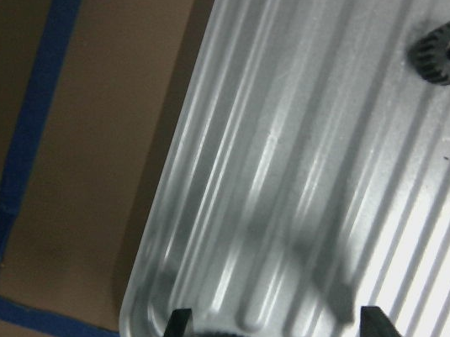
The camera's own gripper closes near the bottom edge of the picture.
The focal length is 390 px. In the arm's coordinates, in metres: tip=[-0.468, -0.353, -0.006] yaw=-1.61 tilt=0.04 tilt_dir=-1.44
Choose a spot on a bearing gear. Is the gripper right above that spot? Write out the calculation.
Bearing gear: at (449, 55)
Spot straight below the gripper: (276, 328)
Gap right in the picture ~ 0.063 m
Gap up in the picture ~ 0.107 m
Picture right, in the arm's axes = (cos(yaw), sin(yaw)) = (cos(-1.61), sin(-1.61)) = (-0.039, -0.999)
Picture up, in the arm's axes = (-sin(yaw), cos(yaw)) = (0.999, -0.039)
Move = gap right * picture right + gap up * picture up = 0.063 * (-0.039, -0.999) + 0.107 * (0.999, -0.039) = (0.104, -0.067) m
New position = tip + move = (-0.468, -0.353) + (0.104, -0.067) = (-0.364, -0.420) m
Length of the move = sqrt(0.104**2 + (-0.067)**2) = 0.124 m
Lined up (within 0.02 m)? 0.124 >= 0.02, so no
